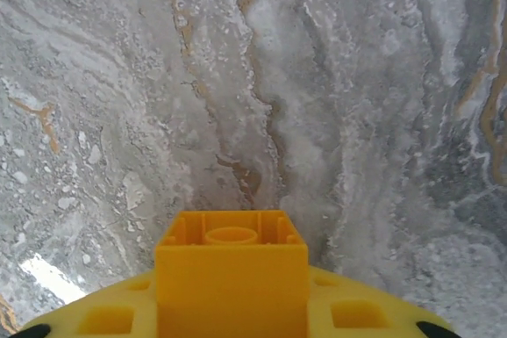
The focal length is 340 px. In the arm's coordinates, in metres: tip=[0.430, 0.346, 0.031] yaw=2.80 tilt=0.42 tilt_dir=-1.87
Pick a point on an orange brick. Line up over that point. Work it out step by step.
Orange brick: pixel (232, 291)
Spot straight below the gripper: (231, 284)
Gap right in the picture ≈ 0.001 m
Gap up in the picture ≈ 0.009 m (as if seen from straight overhead; perspective puts the point's pixel below the landing spot)
Picture right, in the arm's axes = (cos(yaw), sin(yaw)) = (cos(2.80), sin(2.80)) = (-0.942, 0.335)
Picture up, in the arm's axes = (-sin(yaw), cos(yaw)) = (-0.335, -0.942)
Move = gap right · picture right + gap up · picture up = 0.001 · (-0.942, 0.335) + 0.009 · (-0.335, -0.942) = (-0.004, -0.008) m
Goal = tip + move = (0.430, 0.346) + (-0.004, -0.008) = (0.426, 0.338) m
Length of the move = √((-0.004)² + (-0.008)²) = 0.009 m
Lined up already (within 0.02 m)? 0.009 < 0.02, so yes
